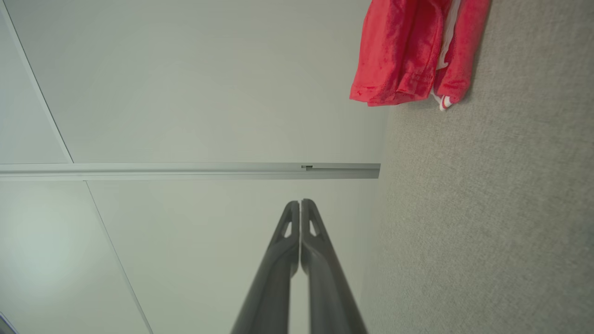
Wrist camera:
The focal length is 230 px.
In this picture, how far from the camera is the surface at (68, 102) in mm? Roughly is fine.
The camera is 563 millimetres from the surface at (68, 102).
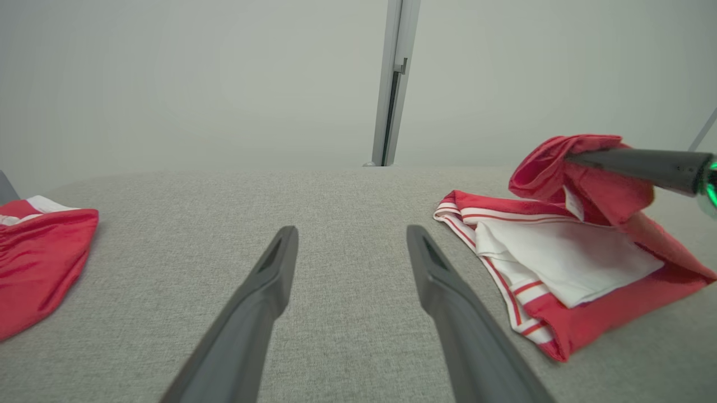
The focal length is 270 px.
In this picture, how far from the camera is the surface at (87, 230) in mm? Roughly is fine.
The camera is 243 millimetres from the surface at (87, 230).
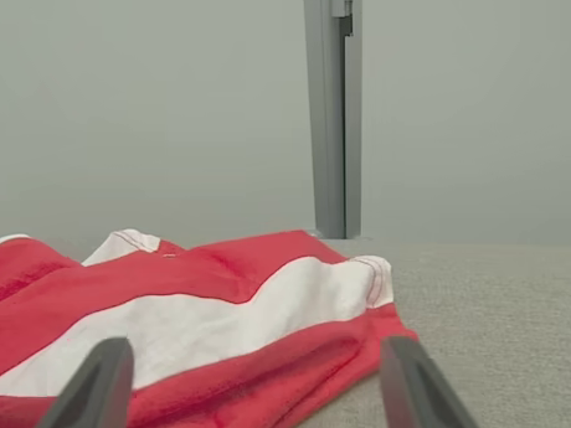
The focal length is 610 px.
In this picture, how far from the camera is the surface at (369, 226) in mm? Roughly is fine.
The camera is 771 millimetres from the surface at (369, 226).
